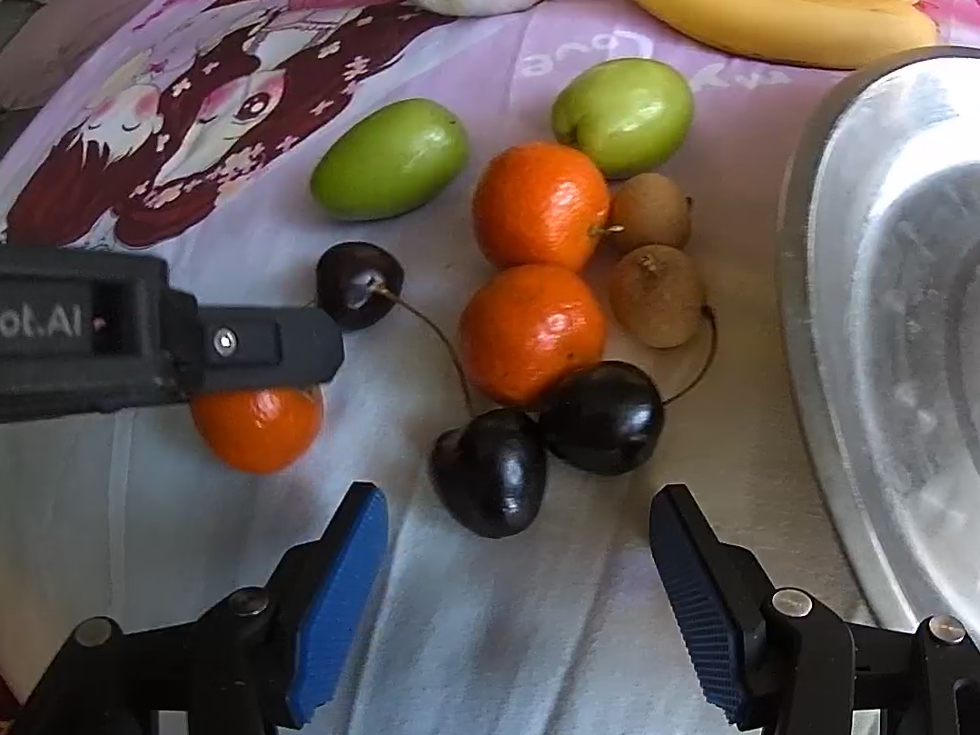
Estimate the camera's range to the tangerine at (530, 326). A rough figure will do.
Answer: 13 centimeters
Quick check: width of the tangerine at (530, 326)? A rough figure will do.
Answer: 4 centimeters
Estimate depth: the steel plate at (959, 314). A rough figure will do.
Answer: 13 centimeters
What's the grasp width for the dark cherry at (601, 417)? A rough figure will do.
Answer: 3 centimeters
